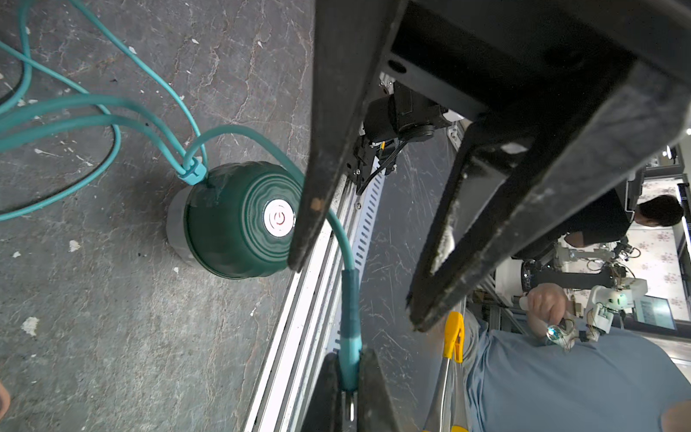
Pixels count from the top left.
the spot at (61,222) depth (from camera): 8.2 inches
straight-line distance the spot at (36,379) to the spot at (61,222): 3.8 inches
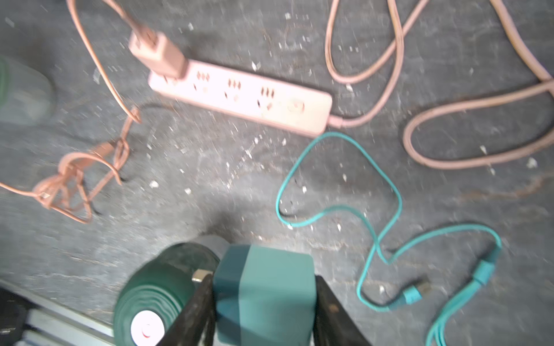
the spot at (413,52) depth (from camera): 9.3 inches
straight-line distance the spot at (426,181) to the spot at (413,52): 5.8 inches
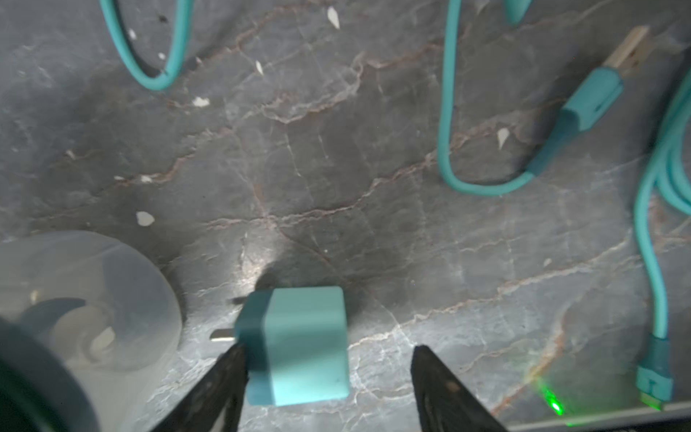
the spot at (143,148) depth (from camera): 3.9 inches
straight-line distance the spot at (72,180) to the spot at (458,135): 6.6 inches
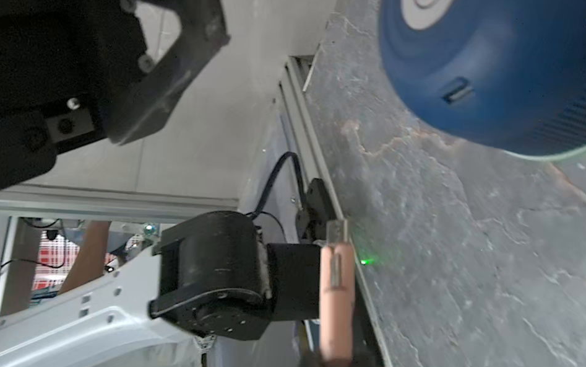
the spot at (164,214) depth (from camera): 28.2 inches
straight-line distance the spot at (164,214) to the spot at (226,186): 4.1 inches
